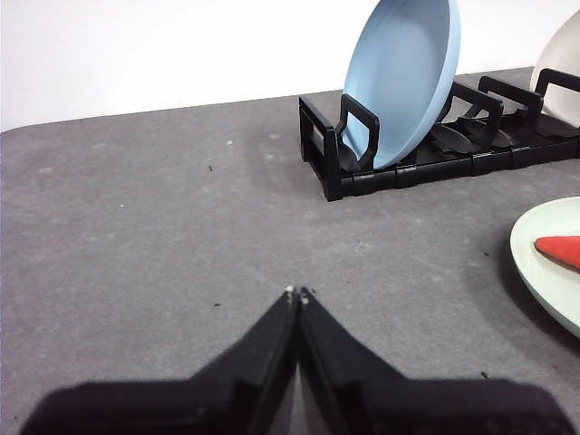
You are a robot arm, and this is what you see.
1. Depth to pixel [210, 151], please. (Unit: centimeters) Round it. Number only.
56
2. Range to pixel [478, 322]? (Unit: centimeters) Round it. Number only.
28
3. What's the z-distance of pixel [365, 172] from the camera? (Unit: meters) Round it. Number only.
0.43
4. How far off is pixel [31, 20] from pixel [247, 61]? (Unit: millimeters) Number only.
337
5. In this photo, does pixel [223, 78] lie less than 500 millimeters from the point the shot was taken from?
no
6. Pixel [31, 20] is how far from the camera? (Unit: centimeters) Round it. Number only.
63
